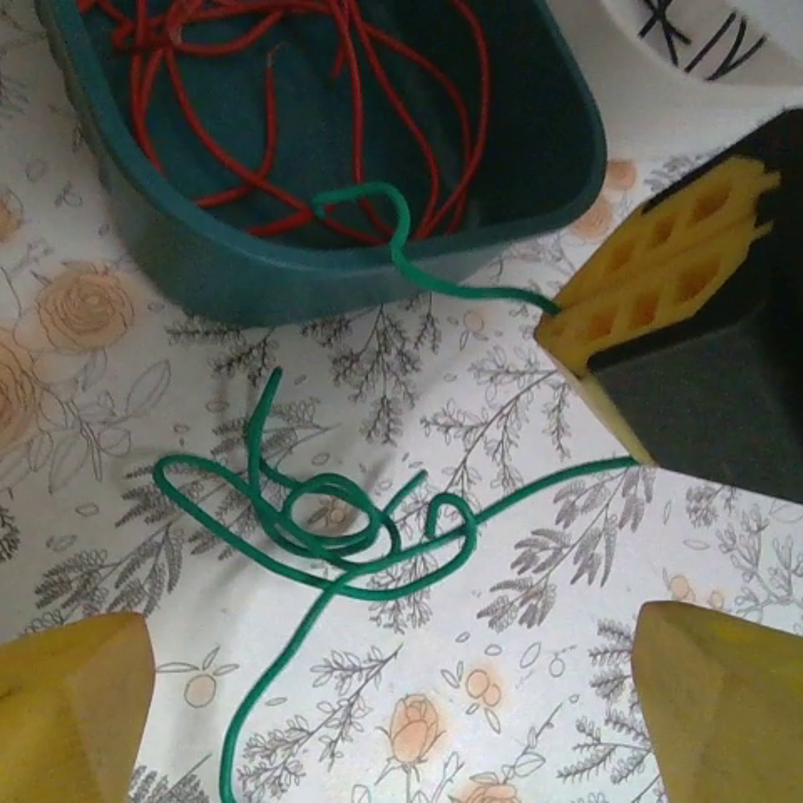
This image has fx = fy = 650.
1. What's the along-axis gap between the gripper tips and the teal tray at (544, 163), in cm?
17.8 centimetres.
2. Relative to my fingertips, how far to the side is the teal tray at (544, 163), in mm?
56 millimetres right.
